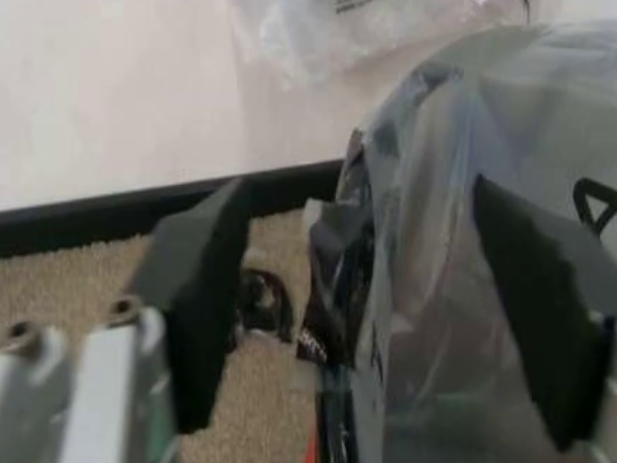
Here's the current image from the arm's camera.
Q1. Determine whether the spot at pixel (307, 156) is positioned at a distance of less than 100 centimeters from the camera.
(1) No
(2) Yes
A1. (2) Yes

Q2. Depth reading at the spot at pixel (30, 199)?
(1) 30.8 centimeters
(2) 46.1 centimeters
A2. (2) 46.1 centimeters

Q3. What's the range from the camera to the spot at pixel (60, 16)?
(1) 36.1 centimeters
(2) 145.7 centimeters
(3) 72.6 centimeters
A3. (1) 36.1 centimeters

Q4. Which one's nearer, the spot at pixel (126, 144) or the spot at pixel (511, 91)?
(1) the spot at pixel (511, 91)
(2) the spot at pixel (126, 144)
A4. (1) the spot at pixel (511, 91)

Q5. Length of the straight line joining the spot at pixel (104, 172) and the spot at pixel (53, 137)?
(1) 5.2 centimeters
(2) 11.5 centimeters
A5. (1) 5.2 centimeters

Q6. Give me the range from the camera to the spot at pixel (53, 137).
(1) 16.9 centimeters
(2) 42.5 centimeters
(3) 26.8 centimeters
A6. (2) 42.5 centimeters

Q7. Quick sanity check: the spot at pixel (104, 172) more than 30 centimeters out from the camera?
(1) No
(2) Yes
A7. (2) Yes

